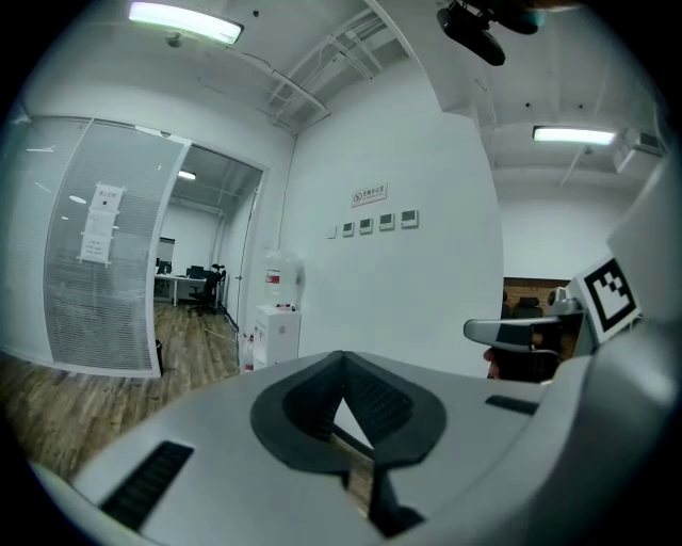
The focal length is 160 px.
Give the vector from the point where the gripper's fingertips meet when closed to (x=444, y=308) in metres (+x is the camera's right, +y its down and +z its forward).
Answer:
(0.440, 0.099, 0.501)

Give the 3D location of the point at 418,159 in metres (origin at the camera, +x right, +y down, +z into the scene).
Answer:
(0.434, -0.632, 0.736)

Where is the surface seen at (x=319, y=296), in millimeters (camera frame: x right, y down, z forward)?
(-150, 172, 1148)

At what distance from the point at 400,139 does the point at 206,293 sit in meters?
4.349

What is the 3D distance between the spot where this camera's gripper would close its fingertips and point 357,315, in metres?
0.829

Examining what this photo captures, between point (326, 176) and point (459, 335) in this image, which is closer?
point (459, 335)

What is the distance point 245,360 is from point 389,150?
2.036 m

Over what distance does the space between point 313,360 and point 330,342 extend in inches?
39.99

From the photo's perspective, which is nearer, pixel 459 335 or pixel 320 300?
pixel 459 335

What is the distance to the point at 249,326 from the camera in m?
1.583

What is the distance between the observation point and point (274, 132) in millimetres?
1656

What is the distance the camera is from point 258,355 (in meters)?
1.142

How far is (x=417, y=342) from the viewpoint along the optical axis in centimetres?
67.2

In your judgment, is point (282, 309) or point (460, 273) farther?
point (282, 309)

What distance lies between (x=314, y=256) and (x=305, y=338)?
0.653 m

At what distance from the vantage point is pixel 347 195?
3.487 ft

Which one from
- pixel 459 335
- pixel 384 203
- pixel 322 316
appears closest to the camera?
pixel 459 335

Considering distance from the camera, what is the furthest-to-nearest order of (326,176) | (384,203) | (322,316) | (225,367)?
(225,367), (326,176), (322,316), (384,203)

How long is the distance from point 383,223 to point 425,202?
24.9 centimetres

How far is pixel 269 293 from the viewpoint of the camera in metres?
1.177

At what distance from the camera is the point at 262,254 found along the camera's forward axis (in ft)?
5.452

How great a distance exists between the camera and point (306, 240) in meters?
1.328

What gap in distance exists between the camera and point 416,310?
697 millimetres

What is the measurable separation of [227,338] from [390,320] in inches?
105.15

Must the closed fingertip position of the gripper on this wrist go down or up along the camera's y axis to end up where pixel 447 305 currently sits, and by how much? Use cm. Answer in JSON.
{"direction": "down", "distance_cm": 8.5}

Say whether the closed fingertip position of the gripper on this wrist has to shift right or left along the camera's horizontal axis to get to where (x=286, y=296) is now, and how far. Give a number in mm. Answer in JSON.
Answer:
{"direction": "left", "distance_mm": 424}

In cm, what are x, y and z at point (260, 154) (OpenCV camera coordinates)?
(-95.9, -144.1, 157.7)
